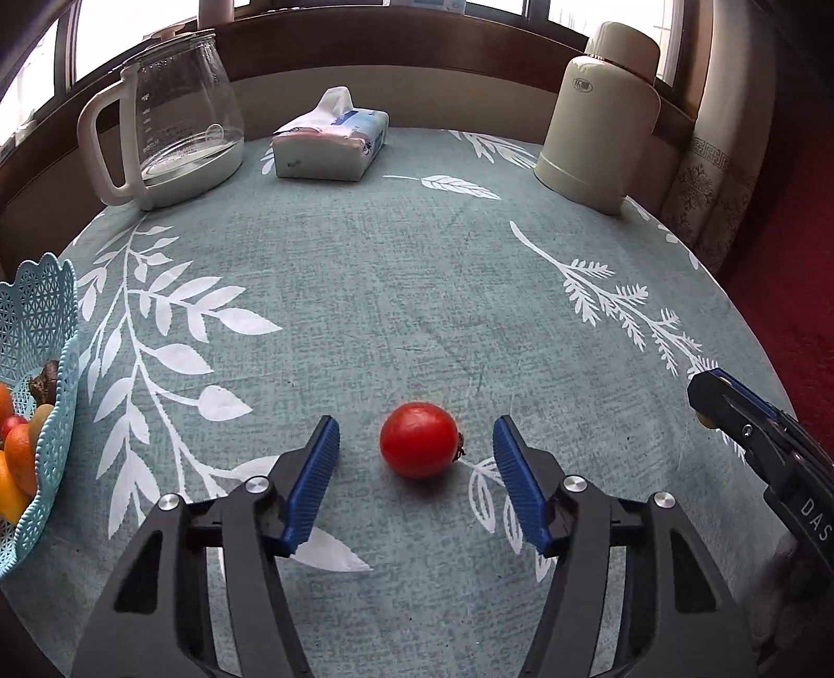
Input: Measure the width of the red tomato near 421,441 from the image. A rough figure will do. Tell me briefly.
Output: 0.03 metres
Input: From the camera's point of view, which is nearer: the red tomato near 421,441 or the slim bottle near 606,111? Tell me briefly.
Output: The red tomato, by the look of it.
